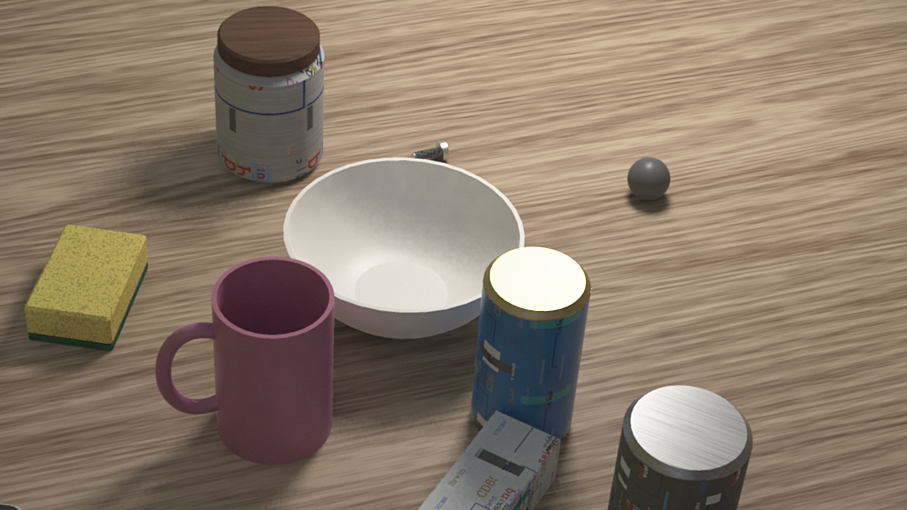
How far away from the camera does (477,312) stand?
3.740 ft

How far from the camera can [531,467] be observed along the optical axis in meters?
1.04

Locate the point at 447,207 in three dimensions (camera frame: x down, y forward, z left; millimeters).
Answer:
(-34, 1237, 4)

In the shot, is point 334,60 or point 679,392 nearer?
point 679,392

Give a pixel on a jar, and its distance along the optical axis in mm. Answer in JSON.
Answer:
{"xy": [268, 94], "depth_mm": 1237}

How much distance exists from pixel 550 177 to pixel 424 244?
0.14 metres

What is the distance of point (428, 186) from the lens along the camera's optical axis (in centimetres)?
123.8

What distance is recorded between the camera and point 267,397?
104.3 cm

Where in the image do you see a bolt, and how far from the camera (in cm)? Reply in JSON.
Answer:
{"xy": [434, 152], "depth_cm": 132.1}

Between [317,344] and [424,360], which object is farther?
[424,360]

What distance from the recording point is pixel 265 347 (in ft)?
3.33

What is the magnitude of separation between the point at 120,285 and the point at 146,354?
0.164ft

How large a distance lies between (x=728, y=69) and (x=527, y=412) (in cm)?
49.0

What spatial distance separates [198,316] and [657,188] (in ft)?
1.17

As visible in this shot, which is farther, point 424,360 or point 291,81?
point 291,81

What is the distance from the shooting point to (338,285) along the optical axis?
120.5 centimetres

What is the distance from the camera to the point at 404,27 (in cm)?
146.9

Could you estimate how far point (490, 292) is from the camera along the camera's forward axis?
1038 mm

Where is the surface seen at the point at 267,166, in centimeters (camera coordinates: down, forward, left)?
(-6.5, 127.9, 13.8)
